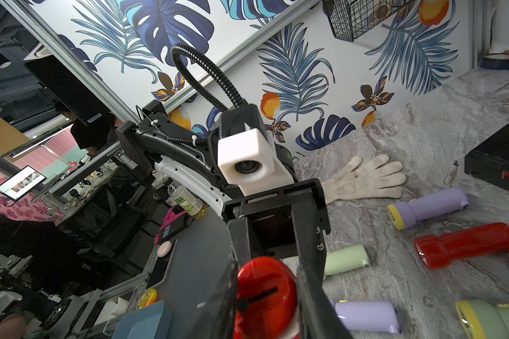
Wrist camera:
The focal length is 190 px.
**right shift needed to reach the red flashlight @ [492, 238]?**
yes

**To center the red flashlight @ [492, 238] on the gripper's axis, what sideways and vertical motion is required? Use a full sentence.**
To center the red flashlight @ [492, 238] on the tool axis, the gripper moves 32.6 centimeters right and 13.2 centimeters down.

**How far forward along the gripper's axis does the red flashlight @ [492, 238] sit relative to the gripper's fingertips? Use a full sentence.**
Ignoring sideways offset, the red flashlight @ [492, 238] is ahead of the fingertips along the gripper's pointing direction by 14.8 centimeters.

